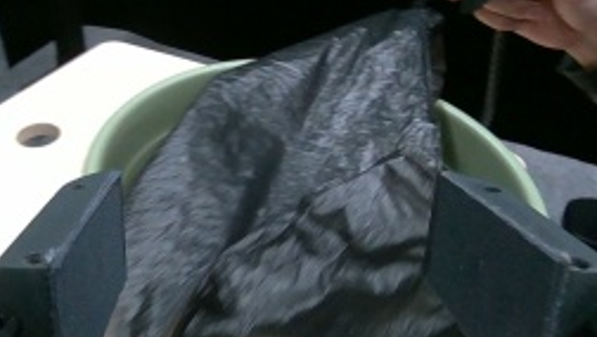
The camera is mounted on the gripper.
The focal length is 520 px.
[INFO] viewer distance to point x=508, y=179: 10.8 in.
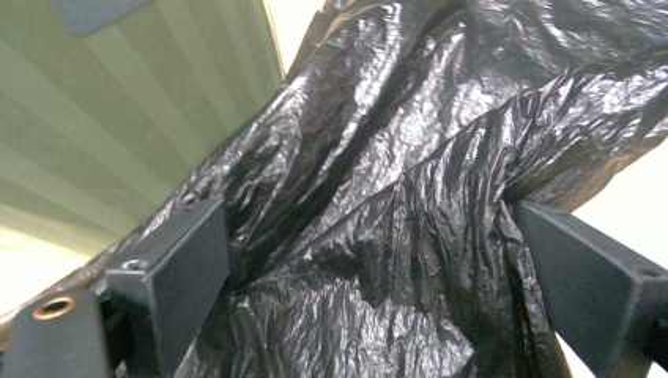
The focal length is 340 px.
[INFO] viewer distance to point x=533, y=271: 3.4 in.
